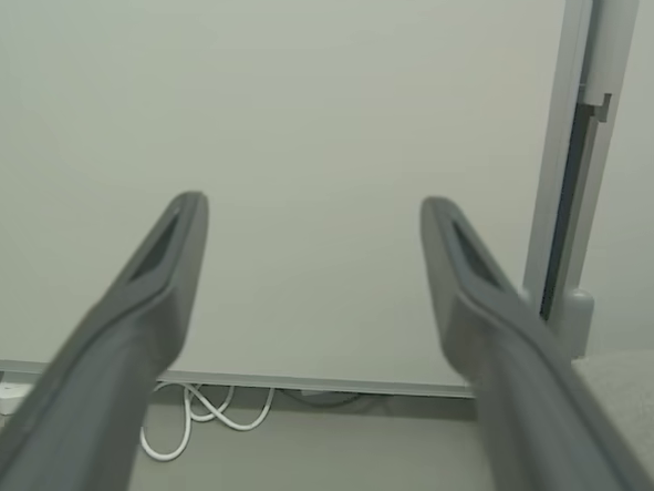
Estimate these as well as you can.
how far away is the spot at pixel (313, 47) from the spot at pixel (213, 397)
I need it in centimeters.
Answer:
57.0cm
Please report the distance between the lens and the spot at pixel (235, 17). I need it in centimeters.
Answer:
59.2cm
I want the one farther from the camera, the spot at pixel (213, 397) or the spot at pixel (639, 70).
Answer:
the spot at pixel (213, 397)
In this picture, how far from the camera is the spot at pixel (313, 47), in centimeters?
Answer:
60.2cm
